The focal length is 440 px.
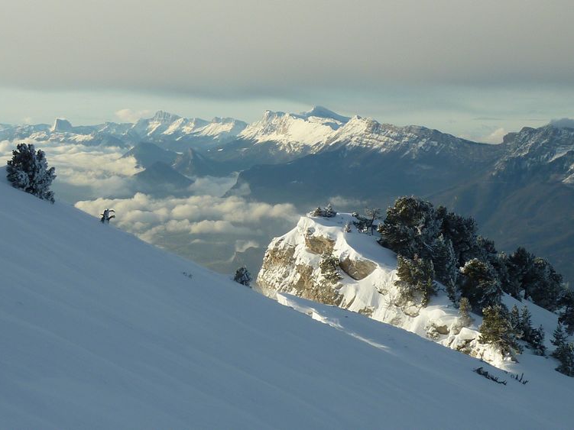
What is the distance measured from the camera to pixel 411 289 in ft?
147

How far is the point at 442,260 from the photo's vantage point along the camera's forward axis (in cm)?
4612

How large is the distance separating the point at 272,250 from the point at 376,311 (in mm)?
32400

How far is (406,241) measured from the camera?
5162cm

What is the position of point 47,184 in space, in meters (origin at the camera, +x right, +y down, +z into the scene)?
(-12.44, -1.58, 22.41)

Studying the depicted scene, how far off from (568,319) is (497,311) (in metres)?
17.6

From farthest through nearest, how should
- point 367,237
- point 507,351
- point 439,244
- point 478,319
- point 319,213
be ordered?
1. point 319,213
2. point 367,237
3. point 439,244
4. point 478,319
5. point 507,351

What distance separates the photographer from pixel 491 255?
60127 mm

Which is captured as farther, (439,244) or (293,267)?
(293,267)

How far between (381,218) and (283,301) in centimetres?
3695

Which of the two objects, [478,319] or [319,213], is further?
[319,213]

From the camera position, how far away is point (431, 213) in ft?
172

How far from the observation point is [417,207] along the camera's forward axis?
51.6 meters

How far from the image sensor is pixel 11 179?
70.6 feet

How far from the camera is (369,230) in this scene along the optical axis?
64.7 metres

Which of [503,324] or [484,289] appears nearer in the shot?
[503,324]

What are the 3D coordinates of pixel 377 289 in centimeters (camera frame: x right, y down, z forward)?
(1004, 837, 5012)

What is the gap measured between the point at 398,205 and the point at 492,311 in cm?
2128

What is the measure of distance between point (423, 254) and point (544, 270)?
87.4 feet

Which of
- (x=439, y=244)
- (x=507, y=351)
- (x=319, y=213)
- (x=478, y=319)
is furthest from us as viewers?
(x=319, y=213)

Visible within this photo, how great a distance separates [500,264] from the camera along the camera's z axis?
56.7m

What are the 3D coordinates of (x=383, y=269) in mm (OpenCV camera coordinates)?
(10781, 6099, 50408)

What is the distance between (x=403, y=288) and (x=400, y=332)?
2378cm
